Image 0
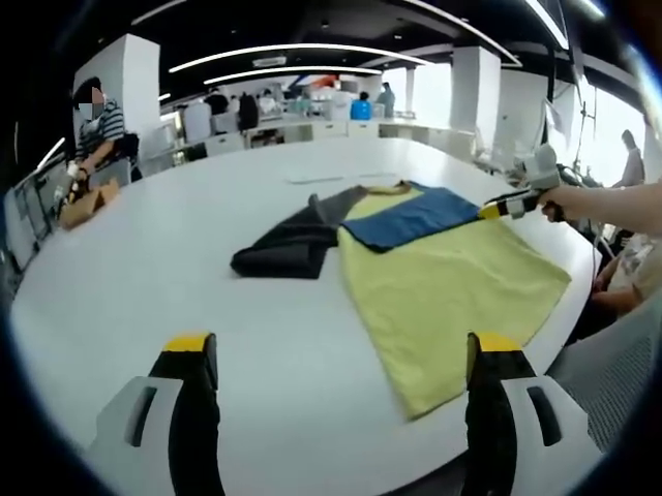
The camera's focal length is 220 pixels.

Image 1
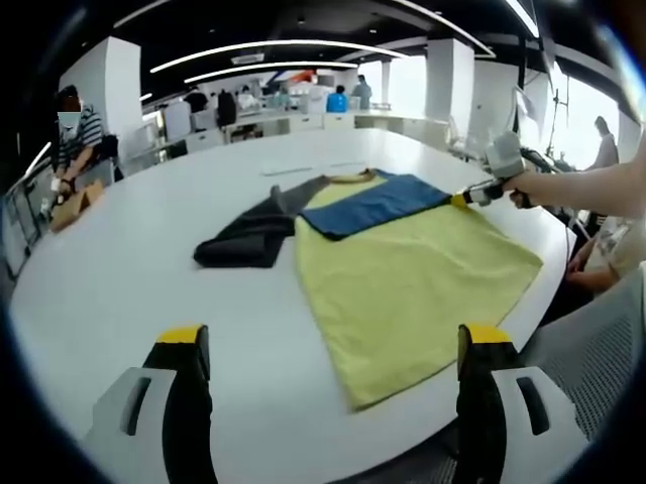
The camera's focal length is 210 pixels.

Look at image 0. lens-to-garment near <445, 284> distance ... 0.248 metres
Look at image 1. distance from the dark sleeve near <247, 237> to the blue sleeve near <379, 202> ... 0.230 metres
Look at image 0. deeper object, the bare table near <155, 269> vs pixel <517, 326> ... The bare table near <155, 269>
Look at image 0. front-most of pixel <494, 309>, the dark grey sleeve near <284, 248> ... Pixel <494, 309>
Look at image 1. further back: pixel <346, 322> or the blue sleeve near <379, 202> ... The blue sleeve near <379, 202>
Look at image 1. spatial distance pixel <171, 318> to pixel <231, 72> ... 6.659 metres
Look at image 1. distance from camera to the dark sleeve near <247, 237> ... 0.279 metres
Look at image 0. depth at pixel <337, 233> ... 0.334 metres
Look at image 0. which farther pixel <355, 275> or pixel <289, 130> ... Pixel <289, 130>
